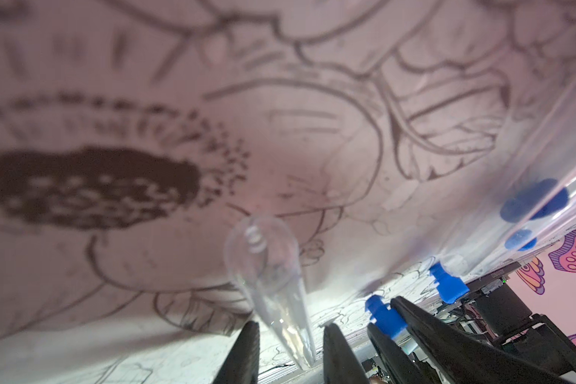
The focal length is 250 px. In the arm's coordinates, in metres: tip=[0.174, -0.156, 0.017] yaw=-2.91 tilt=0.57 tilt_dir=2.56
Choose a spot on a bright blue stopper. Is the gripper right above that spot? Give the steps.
Bright blue stopper: at (390, 323)
Where the gripper would land: (284, 311)
Offset right in the image ≈ 0.051 m
Offset up in the image ≈ -0.037 m
Image right, in the arm's axes = (cos(yaw), sin(yaw)) = (cos(-2.91), sin(-2.91)) = (-0.973, -0.230)
Image up, in the arm's axes = (-sin(yaw), cos(yaw)) = (0.230, -0.973)
Move = offset right * image right + offset up * image up = 0.051 * (-0.973, -0.230) + (-0.037) * (0.230, -0.973) = (-0.058, 0.024) m
Goal = tip + move = (0.174, -0.156) + (-0.058, 0.024) = (0.116, -0.132) m
Distance to move = sqrt((-0.058)^2 + 0.024^2) = 0.063 m
Lined up (within 0.02 m)? 0.063 >= 0.02, so no
